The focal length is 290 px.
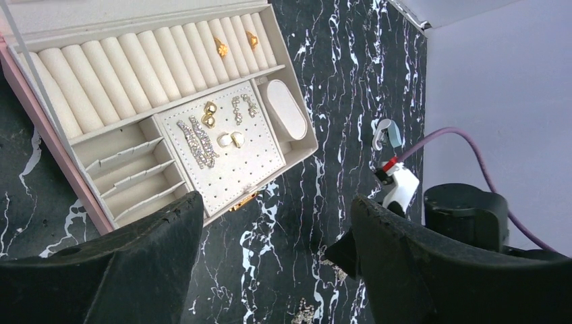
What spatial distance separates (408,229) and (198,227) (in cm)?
9.3

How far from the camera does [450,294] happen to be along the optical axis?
2.46 inches

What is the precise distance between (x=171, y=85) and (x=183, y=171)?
74 mm

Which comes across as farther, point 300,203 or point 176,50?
point 300,203

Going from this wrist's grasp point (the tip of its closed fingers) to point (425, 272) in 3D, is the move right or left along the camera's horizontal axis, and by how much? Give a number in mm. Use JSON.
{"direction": "right", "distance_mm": 39}

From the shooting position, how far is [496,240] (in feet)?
0.880

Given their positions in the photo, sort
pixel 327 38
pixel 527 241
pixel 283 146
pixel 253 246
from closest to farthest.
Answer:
pixel 283 146, pixel 253 246, pixel 327 38, pixel 527 241

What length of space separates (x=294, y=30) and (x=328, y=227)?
0.317 meters

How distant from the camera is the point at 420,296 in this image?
76 mm

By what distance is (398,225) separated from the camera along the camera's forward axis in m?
0.098

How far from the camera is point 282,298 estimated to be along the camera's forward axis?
416 millimetres

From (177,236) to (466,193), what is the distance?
288 mm

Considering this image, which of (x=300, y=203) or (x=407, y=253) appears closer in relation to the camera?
(x=407, y=253)

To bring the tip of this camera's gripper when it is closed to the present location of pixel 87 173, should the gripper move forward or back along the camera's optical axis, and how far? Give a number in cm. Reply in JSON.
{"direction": "forward", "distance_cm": 5.0}

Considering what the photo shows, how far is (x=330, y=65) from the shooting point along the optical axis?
1.634 ft

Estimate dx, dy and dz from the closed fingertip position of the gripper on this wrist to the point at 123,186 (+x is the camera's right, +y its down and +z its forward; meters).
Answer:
(-0.117, -0.001, 0.070)

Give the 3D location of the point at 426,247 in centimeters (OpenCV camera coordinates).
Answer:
(4.0, 2.2, 7.9)

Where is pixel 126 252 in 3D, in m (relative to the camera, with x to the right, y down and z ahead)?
(-0.040, 0.023, 0.076)

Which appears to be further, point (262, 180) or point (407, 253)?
point (262, 180)

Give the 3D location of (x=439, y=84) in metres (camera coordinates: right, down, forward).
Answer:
(0.421, -0.212, 0.768)

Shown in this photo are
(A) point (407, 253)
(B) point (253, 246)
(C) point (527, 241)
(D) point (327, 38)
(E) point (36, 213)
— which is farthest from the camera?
(C) point (527, 241)

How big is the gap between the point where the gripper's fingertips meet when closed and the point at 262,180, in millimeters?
147

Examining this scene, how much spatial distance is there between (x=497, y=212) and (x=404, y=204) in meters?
0.114

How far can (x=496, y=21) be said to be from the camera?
2.258 feet

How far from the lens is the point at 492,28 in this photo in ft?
2.273

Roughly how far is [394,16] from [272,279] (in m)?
0.617

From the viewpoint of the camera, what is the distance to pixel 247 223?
0.379 m
